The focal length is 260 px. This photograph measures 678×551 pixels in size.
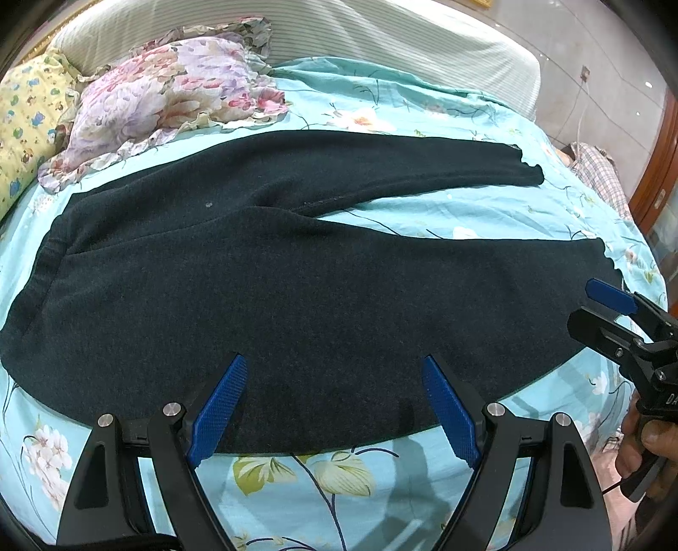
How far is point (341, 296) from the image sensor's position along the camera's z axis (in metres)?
0.16

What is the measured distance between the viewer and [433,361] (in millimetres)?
105

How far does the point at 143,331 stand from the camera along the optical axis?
0.13 m

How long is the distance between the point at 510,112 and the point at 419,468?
817 mm

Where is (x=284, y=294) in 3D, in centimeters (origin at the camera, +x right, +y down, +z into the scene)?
(-3.0, 0.6, 15.8)

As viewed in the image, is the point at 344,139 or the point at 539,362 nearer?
the point at 539,362

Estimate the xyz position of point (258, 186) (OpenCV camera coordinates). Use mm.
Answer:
(-68, -89, 217)

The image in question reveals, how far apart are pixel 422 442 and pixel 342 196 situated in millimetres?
198

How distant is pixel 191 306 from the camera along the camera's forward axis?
0.479 ft

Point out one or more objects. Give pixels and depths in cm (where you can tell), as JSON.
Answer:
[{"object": "yellow patterned pillow", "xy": [24, 126]}, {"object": "flowered pillow", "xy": [170, 92], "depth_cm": 25.8}]

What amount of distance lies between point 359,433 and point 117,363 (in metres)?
0.15

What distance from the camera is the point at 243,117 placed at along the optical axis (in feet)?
1.07

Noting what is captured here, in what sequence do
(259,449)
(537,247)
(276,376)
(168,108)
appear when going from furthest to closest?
(168,108) → (537,247) → (276,376) → (259,449)

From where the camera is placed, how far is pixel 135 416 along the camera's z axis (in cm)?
10.2

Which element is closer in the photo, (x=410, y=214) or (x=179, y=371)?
(x=179, y=371)

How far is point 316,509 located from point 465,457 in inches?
3.11

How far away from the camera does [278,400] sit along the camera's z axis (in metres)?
0.12

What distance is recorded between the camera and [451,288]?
172mm
